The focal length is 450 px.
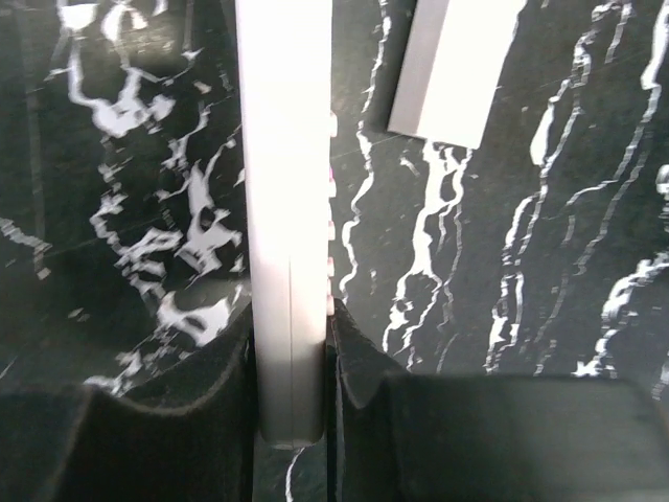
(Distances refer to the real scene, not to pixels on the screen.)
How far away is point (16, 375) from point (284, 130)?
0.144 meters

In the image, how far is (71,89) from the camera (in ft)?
0.454

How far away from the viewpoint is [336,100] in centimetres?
17.3

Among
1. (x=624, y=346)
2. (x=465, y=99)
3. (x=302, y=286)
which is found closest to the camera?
(x=302, y=286)

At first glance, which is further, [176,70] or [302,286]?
[176,70]

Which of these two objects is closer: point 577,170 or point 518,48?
point 518,48

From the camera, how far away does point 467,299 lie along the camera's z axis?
0.231 meters

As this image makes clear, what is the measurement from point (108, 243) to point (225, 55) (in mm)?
77

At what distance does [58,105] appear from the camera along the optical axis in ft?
0.454

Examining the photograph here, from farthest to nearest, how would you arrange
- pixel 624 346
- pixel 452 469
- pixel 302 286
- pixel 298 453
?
pixel 624 346 > pixel 298 453 > pixel 302 286 > pixel 452 469

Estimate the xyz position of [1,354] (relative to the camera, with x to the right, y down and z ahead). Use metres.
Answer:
(-0.117, 0.036, 0.154)

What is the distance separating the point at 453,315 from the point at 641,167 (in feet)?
0.439

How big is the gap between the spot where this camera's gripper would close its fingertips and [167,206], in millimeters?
60

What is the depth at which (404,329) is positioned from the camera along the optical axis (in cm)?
22.1

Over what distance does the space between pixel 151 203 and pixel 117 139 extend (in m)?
0.024

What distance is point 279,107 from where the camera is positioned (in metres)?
0.086

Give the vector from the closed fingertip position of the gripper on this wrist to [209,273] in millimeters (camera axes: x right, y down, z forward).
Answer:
(-36, -10, 26)

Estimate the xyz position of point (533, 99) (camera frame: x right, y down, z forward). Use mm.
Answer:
(90, -69, 209)

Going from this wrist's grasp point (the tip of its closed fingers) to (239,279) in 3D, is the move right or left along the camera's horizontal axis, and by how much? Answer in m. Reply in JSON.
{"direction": "left", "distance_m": 0.025}

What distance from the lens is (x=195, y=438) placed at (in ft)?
0.202

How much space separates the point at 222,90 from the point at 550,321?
8.51 inches

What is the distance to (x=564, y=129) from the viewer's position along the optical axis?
0.726ft

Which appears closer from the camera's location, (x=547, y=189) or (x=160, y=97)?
(x=160, y=97)

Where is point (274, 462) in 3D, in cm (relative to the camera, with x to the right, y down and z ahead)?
(-2.9, 10.2, 21.7)

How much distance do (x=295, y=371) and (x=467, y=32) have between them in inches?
5.08

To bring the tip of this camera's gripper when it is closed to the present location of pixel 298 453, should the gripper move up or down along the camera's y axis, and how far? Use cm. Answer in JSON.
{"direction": "down", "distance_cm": 8.0}

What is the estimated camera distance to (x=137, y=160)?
15.2 centimetres
